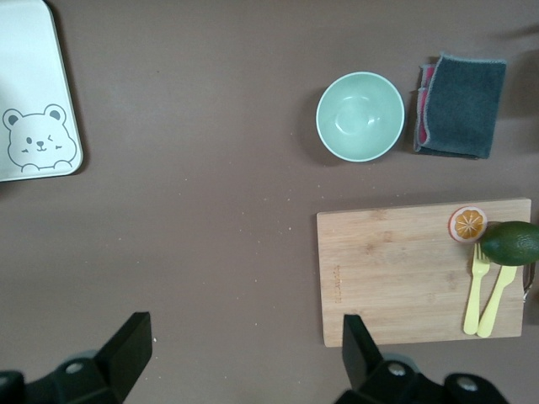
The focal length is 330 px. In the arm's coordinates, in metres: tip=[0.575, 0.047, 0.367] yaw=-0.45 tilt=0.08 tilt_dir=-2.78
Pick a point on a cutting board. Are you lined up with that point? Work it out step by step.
Cutting board: pixel (393, 268)
Spot straight below the gripper: (275, 200)
Offset right in the picture: about 0.190 m
Offset up in the picture: about -0.111 m
Picture right, in the arm's axes = (cos(yaw), sin(yaw)) = (cos(-0.45), sin(-0.45)) = (0.900, -0.435)
Picture up, in the arm's axes = (-sin(yaw), cos(yaw)) = (0.435, 0.900)
Move = offset right * picture right + offset up * picture up = 0.190 * (0.900, -0.435) + (-0.111) * (0.435, 0.900) = (0.123, -0.183) m
Goal = tip + move = (0.575, 0.047) + (0.123, -0.183) = (0.698, -0.136) m
Length of the move = sqrt(0.123^2 + (-0.183)^2) = 0.220 m
Lined up (within 0.02 m)? 0.220 >= 0.02, so no
